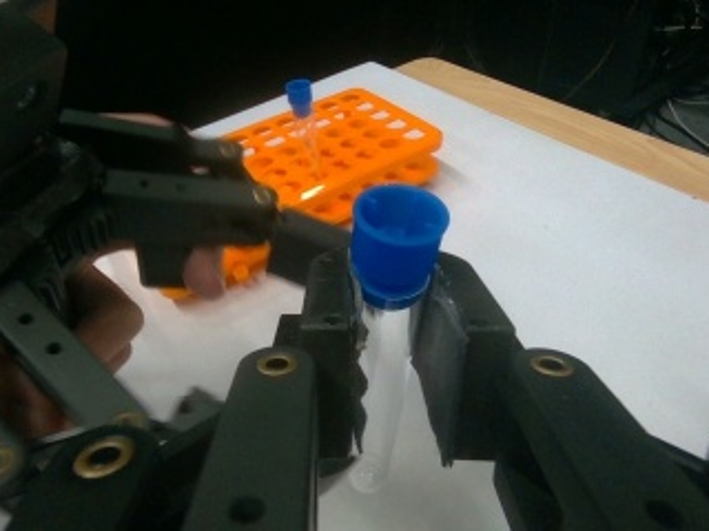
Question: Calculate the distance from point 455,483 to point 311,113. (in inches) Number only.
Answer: 9.1

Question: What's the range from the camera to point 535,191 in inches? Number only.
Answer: 15.4

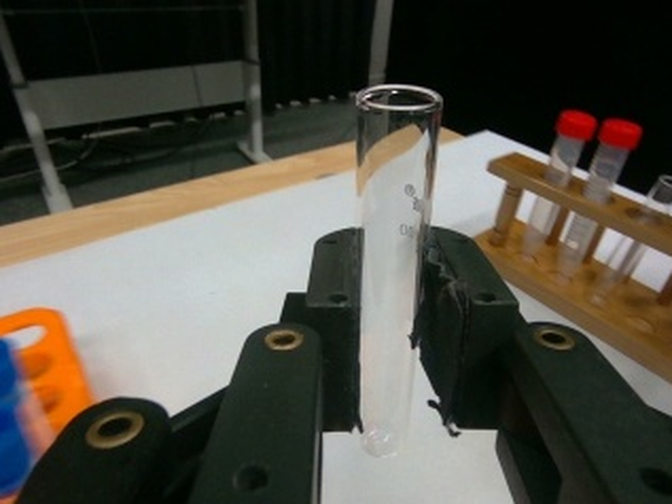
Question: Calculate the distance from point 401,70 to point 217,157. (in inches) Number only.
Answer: 34.4

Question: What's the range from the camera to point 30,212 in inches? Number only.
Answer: 60.2

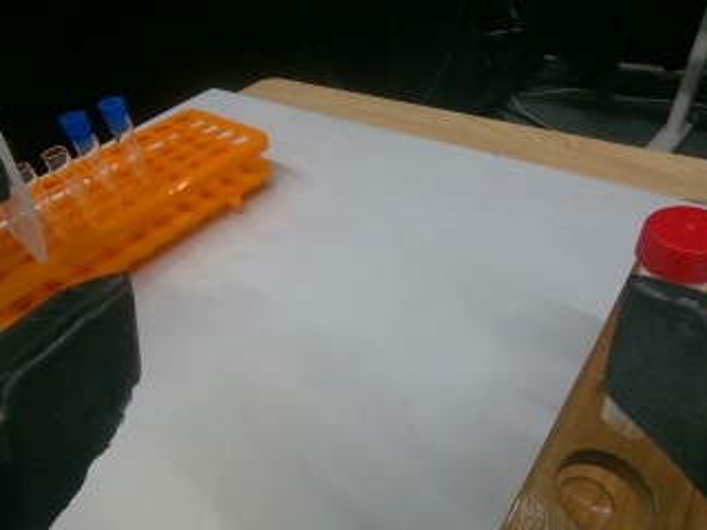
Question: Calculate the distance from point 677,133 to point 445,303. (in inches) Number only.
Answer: 61.1

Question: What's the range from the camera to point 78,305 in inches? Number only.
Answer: 2.7

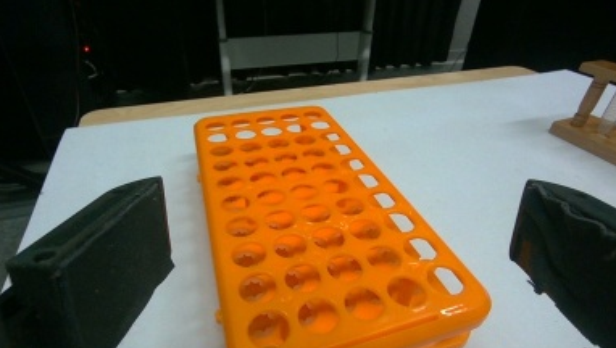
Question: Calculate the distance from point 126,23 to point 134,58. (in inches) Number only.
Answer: 6.6

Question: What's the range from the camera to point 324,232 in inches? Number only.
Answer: 8.1

